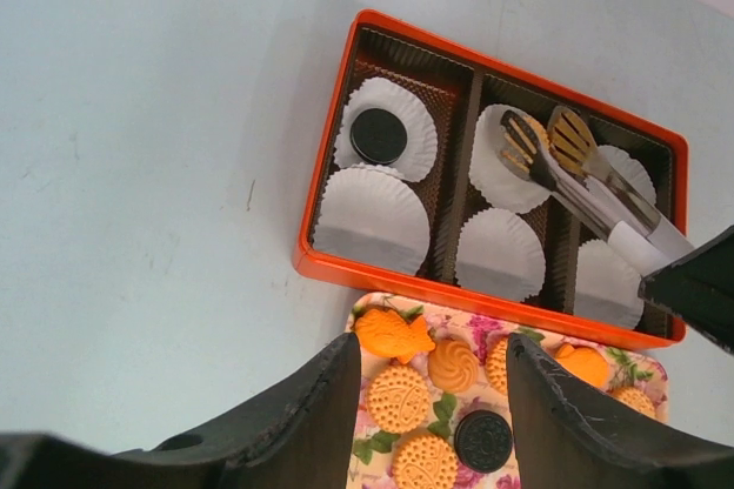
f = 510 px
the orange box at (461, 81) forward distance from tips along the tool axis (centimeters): 32.0
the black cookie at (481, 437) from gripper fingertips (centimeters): 25.8
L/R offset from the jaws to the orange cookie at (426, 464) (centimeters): left 0.7
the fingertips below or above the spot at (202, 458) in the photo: above
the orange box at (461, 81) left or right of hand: right
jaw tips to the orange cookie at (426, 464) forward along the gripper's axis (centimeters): 5.0
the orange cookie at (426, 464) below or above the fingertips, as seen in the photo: below
